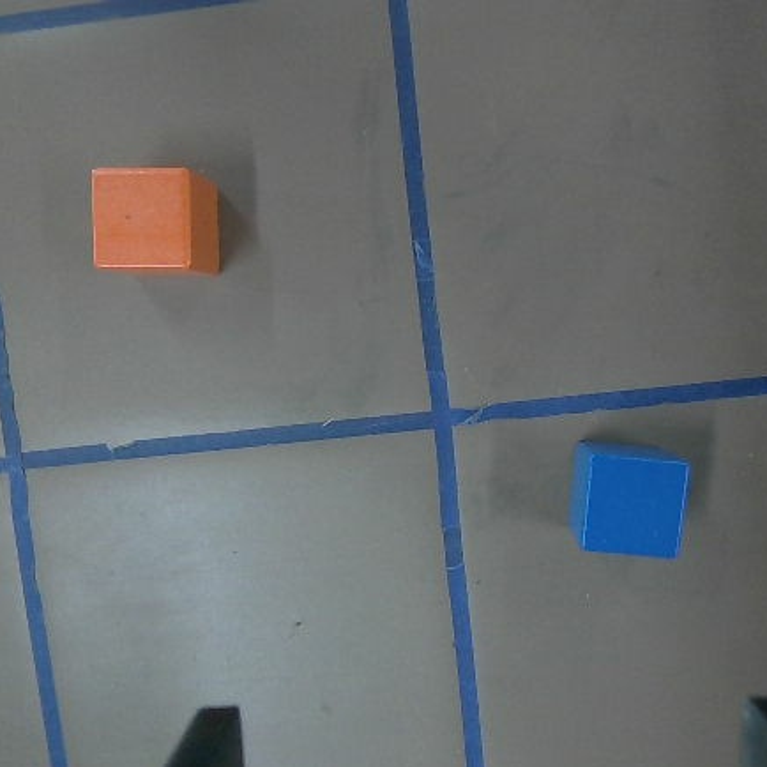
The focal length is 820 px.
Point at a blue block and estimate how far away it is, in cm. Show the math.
Pixel: (628, 490)
Edge pixels: (624, 554), (633, 448)
Apparent span = √((633 - 624)² + (554 - 448)²) = 106 px
True span ≈ 5.2 cm
Depth = focal length · true span / apparent span = 820 · 5.2 / 106 = 40.2 cm
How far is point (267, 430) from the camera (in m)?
0.460
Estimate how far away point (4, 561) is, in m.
0.475
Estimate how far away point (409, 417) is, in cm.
45.5
